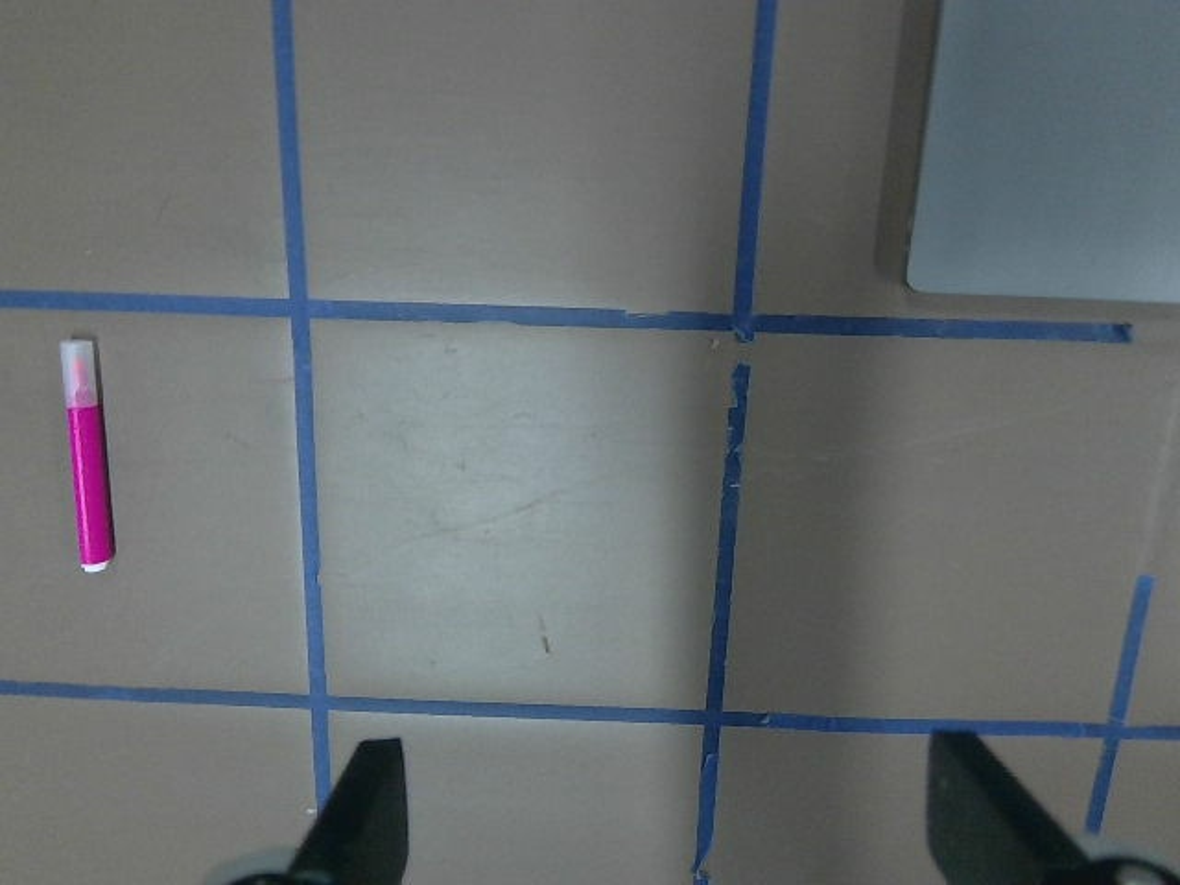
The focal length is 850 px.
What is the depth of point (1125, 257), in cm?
43.2
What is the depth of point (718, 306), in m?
0.45
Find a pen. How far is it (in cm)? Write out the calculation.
Pixel: (85, 456)
Edges: (77, 337), (98, 570)
Apparent size = sqrt((98 - 77)**2 + (570 - 337)**2) = 234 px
Actual size ~ 13.3 cm
Depth = focal length * actual size / apparent size = 850 * 13.3 / 234 = 48.3 cm
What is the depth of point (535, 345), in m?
0.46
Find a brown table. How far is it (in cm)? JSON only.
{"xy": [519, 500], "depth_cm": 47.9}
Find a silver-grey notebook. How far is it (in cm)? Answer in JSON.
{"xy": [1051, 150], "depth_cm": 42.0}
